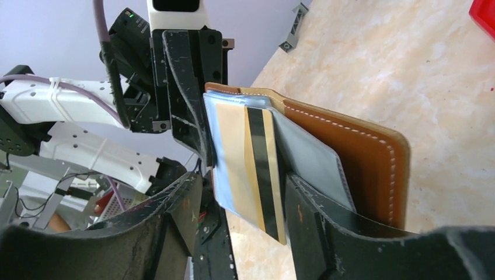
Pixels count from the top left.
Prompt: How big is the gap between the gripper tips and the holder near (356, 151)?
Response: 7.0 cm

